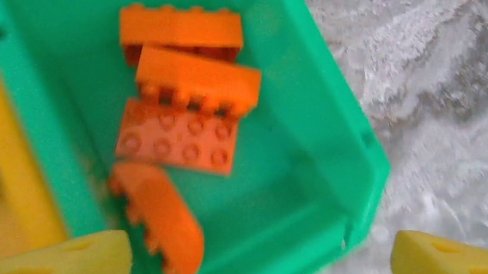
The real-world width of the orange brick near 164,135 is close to 3 centimeters.
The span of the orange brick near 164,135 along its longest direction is 6 centimeters.
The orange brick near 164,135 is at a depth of 18 centimeters.
